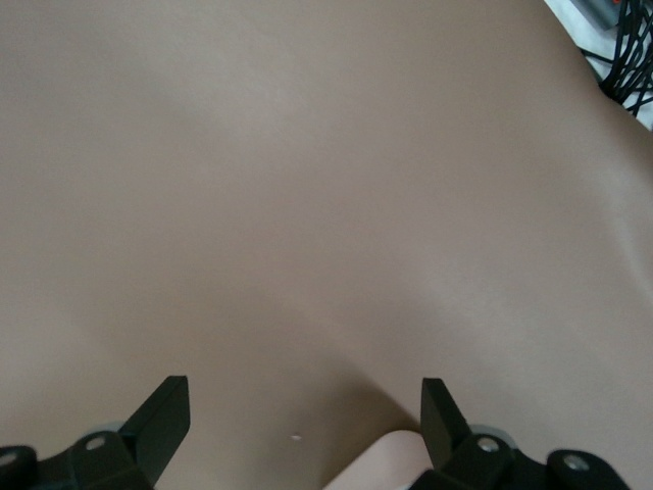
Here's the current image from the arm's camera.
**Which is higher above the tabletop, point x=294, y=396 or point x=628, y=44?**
point x=628, y=44

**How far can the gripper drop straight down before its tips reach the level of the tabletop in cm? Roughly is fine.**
33

